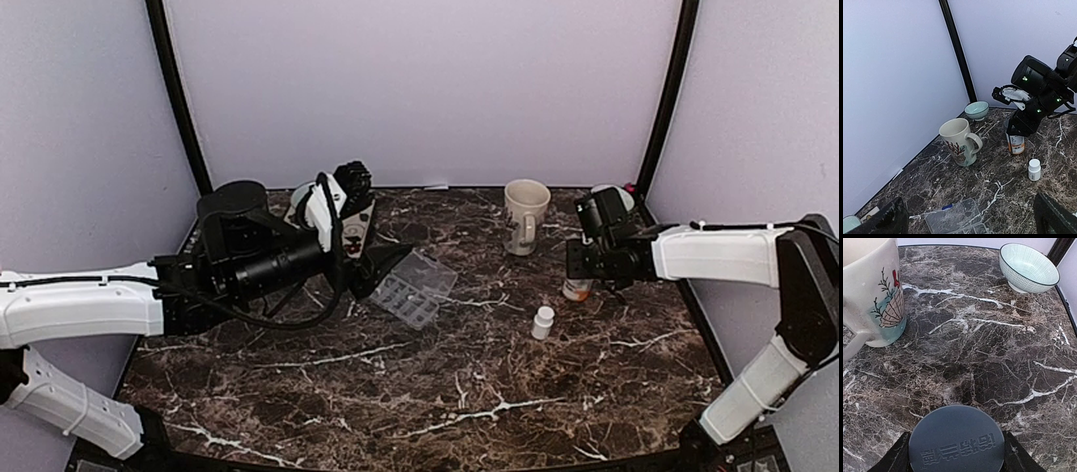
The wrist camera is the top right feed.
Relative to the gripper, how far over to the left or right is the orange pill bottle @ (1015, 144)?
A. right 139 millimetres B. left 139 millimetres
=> A
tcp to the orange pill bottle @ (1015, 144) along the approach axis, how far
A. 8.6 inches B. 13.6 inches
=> B
